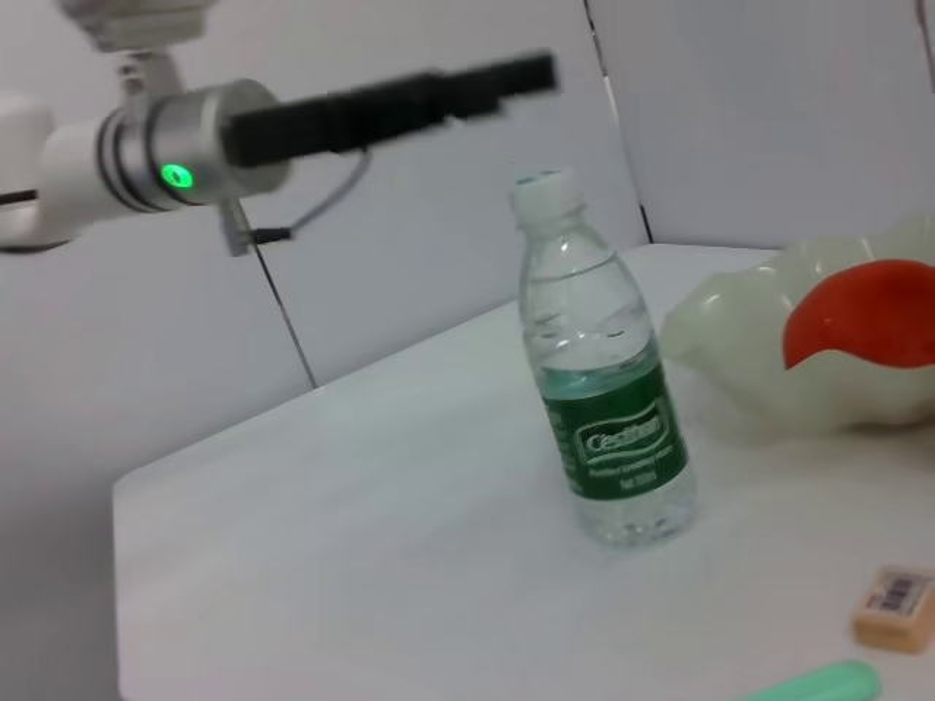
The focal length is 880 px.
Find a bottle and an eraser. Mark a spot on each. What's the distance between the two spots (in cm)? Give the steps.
Bottle: pixel (608, 395), depth ~ 39.1 cm
Eraser: pixel (894, 605), depth ~ 30.9 cm
Difference in the image plane ~ 11.0 cm
Depth difference = 39.1 - 30.9 = 8.2 cm
Total distance = sqrt(difference in the image plane**2 + depth difference**2) = sqrt(11.0**2 + 8.2**2) = 13.7 cm
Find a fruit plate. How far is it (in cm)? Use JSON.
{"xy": [737, 343], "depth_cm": 54.7}
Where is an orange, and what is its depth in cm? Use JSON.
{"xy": [862, 314], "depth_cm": 44.5}
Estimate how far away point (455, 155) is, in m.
0.882
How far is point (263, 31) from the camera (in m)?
0.792
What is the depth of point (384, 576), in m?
0.477
